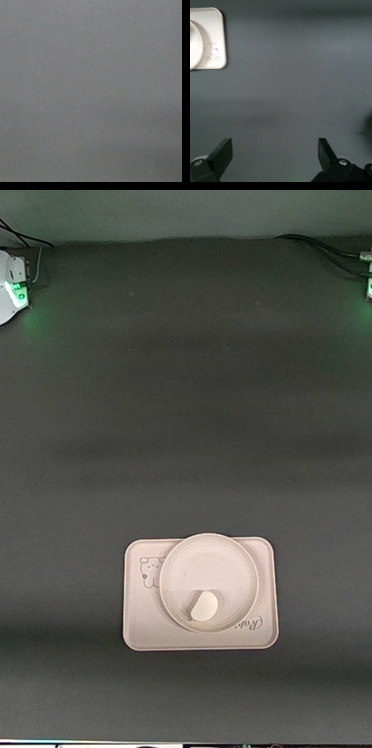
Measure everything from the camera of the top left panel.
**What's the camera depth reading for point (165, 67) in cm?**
54.3

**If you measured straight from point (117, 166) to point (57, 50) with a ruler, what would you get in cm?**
22.4

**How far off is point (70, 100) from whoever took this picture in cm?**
57.7

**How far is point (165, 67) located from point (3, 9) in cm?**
28.3

